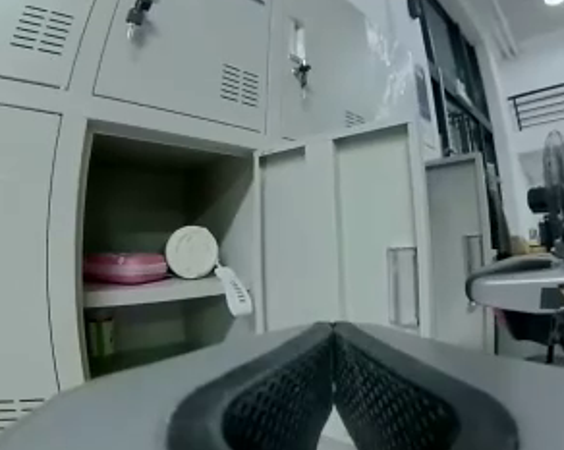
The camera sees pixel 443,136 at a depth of 269.2 centimeters.
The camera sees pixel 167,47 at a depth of 36.5 centimeters.
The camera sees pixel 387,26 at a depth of 162.3 centimeters.
